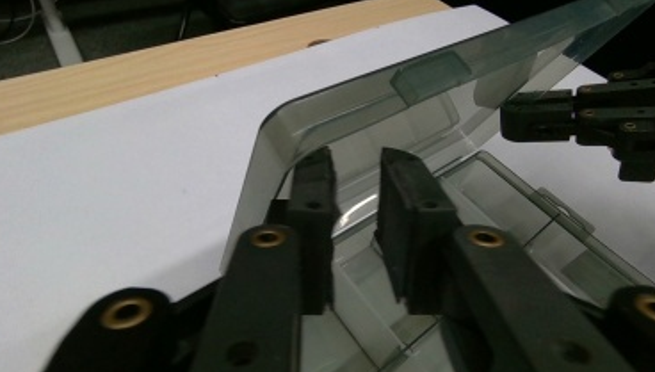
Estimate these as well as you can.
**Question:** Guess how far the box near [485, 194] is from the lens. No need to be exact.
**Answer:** approximately 26 cm

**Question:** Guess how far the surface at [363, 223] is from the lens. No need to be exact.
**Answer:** approximately 22 cm

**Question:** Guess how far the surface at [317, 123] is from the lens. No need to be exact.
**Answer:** approximately 9 cm

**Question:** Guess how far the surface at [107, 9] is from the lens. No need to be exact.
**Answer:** approximately 151 cm

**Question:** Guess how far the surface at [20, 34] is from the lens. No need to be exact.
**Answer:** approximately 132 cm

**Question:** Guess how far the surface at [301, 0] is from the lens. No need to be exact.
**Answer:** approximately 97 cm

